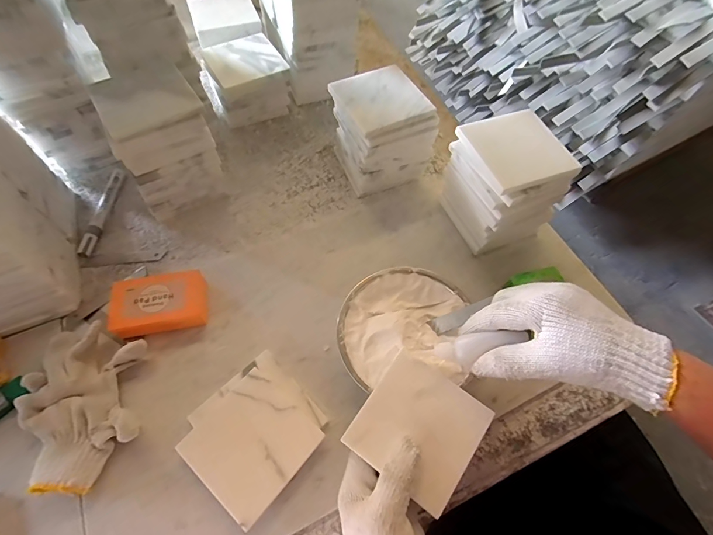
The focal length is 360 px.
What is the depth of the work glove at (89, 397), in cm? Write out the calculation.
Edge pixels: (83, 328), (83, 494)
True span: about 16.4 cm
Span in pixels = 494 - 328 = 166 px
Depth = focal length * true span / span in pixels = 360 * 16.4 / 166 = 35.6 cm
